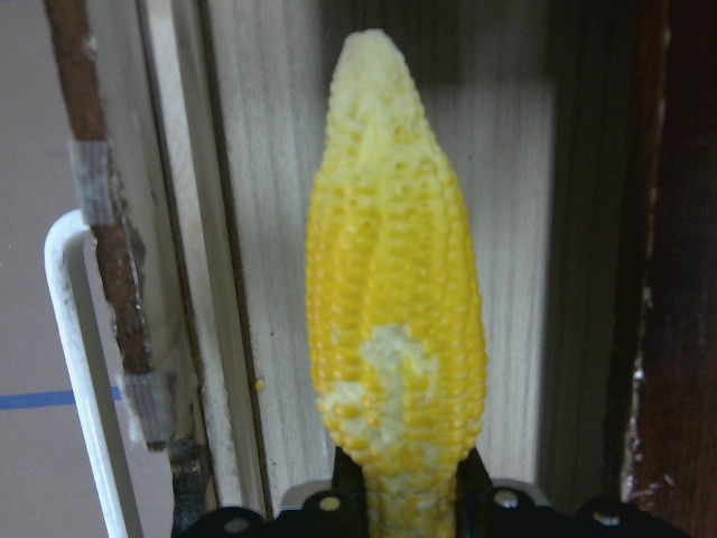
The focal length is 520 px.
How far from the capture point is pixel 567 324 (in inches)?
8.53

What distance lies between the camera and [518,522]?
0.104 metres

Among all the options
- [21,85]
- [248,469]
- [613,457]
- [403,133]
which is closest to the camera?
[403,133]

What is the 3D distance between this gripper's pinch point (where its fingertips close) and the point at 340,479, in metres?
0.039

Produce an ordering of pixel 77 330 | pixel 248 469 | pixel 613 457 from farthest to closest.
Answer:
pixel 248 469 → pixel 77 330 → pixel 613 457

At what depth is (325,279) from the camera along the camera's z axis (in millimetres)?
123

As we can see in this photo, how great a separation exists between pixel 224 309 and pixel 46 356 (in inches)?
8.41

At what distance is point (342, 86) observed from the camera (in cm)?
12.5

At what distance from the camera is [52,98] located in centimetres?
29.0

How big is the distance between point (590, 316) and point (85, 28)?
0.200 m

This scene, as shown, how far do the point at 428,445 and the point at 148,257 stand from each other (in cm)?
8.5

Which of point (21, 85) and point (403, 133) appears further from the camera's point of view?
point (21, 85)

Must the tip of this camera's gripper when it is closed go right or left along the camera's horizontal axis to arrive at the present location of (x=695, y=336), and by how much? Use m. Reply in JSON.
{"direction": "right", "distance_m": 0.074}

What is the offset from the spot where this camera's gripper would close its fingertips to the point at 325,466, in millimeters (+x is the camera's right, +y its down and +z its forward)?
(-28, 29, 68)

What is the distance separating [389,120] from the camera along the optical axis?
12.0cm

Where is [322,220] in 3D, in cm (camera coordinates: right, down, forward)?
(-0.9, -1.2, 12.4)

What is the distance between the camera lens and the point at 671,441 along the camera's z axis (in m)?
0.142

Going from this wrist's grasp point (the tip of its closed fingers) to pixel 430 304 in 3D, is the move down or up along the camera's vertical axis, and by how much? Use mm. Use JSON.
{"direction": "up", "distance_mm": 50}

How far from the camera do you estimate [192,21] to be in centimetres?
16.0

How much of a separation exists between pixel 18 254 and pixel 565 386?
0.311 meters

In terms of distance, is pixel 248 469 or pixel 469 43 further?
pixel 248 469

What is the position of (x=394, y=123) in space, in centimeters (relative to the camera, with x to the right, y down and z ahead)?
(0.8, -3.4, 12.0)

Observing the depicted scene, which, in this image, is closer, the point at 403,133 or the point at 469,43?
the point at 403,133

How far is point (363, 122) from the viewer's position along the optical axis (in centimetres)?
12.1

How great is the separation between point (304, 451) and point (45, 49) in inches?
10.04

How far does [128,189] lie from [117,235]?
12 mm

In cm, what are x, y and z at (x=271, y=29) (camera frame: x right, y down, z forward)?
(-3.0, -8.2, 17.6)
